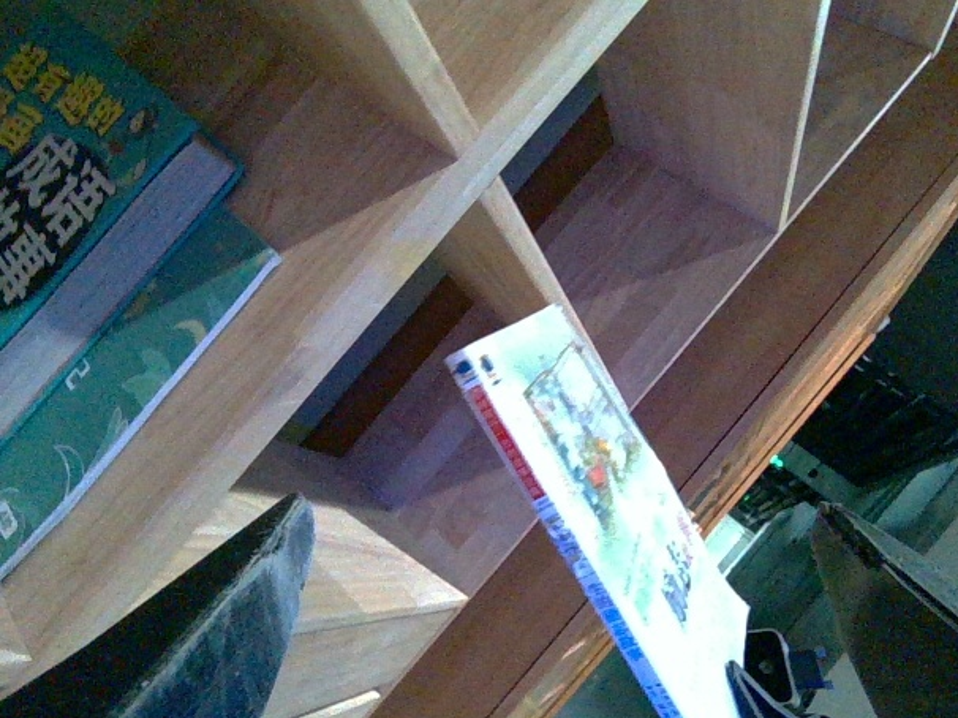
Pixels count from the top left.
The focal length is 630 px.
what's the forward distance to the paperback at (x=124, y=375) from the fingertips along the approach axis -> 0.207 meters.
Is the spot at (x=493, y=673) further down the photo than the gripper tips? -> Yes.
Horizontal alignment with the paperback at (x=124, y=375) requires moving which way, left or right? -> Left.
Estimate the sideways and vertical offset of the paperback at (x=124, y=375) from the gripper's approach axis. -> Left by 0.206 meters, down by 0.087 meters.
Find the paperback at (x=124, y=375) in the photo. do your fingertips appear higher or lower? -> Lower.
